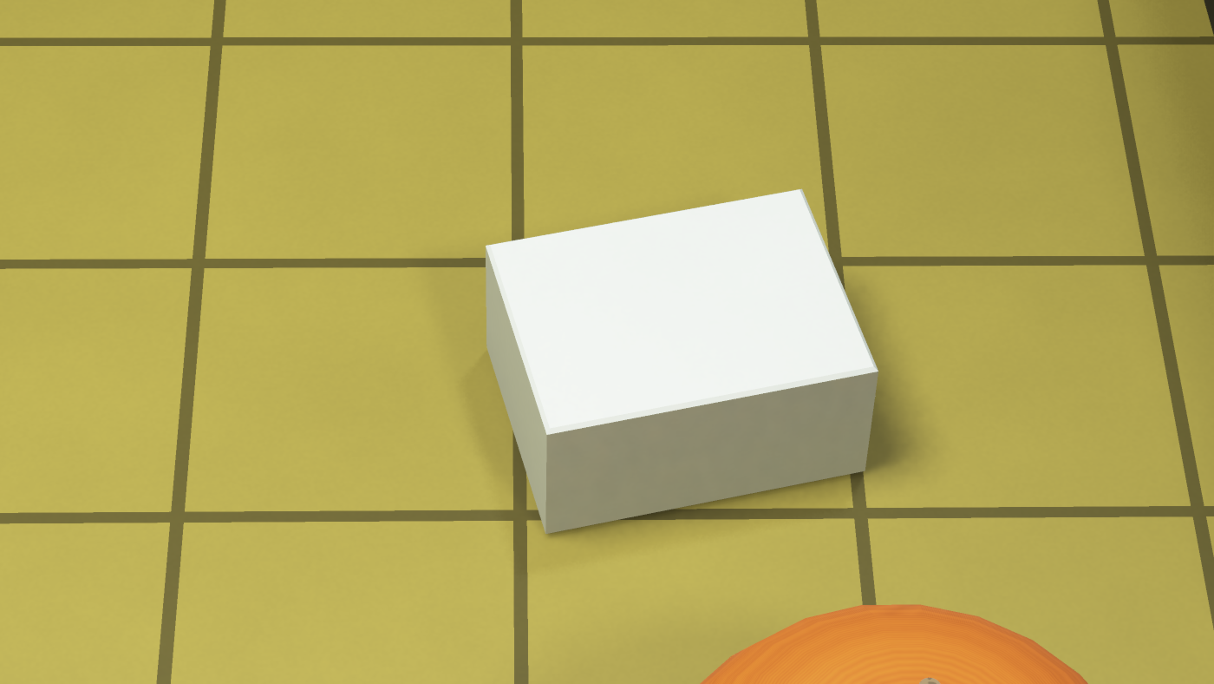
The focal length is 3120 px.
The block at (677, 359) sits forty-three centimetres from the camera.
Pixel (131, 435) sits forty-five centimetres from the camera.
Pixel (1020, 625) sits forty-three centimetres from the camera.
Pixel (561, 538) sits forty-four centimetres from the camera.
